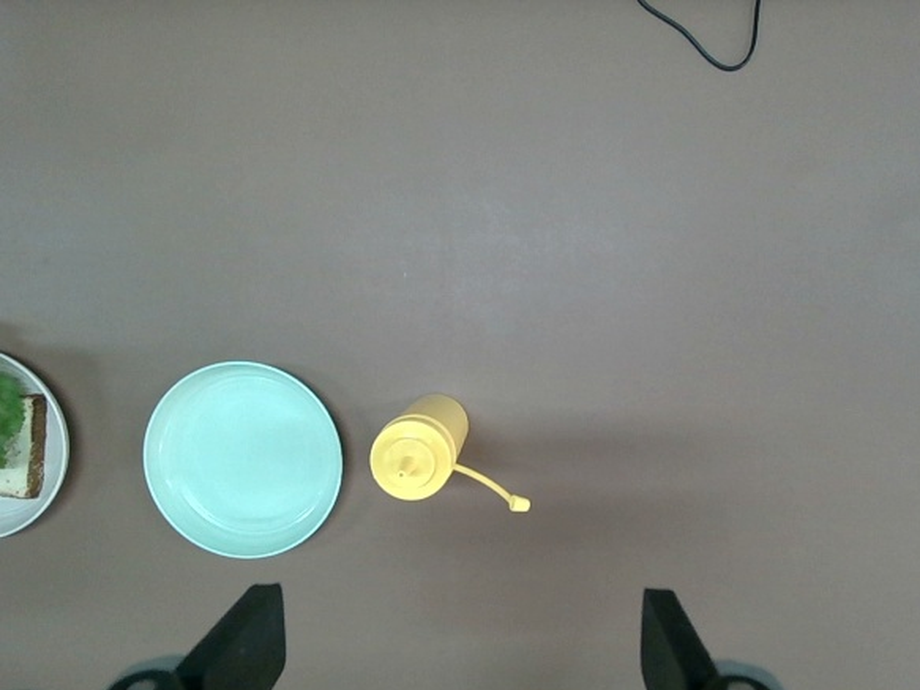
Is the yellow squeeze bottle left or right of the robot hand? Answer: Left.
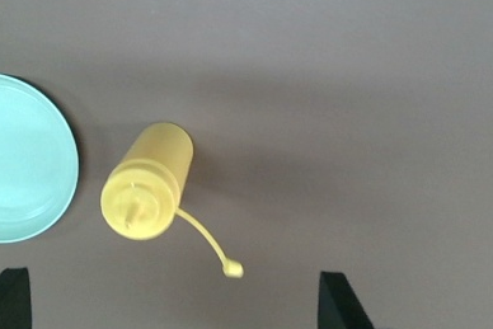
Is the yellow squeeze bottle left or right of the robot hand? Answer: Left.
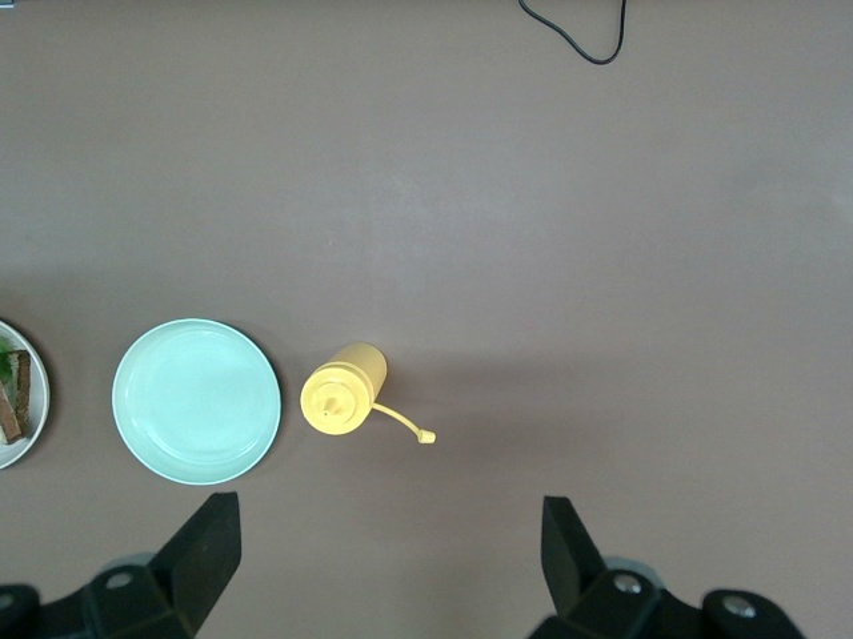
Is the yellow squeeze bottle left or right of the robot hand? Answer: Left.
